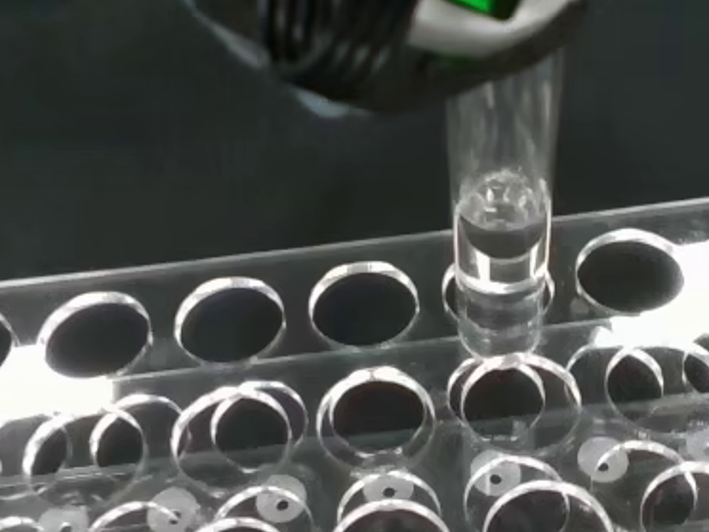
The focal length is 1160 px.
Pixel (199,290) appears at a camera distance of 23.6 cm.
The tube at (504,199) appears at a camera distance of 20.3 cm.
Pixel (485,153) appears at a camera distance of 19.8 cm.
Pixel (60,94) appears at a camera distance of 36.6 cm.
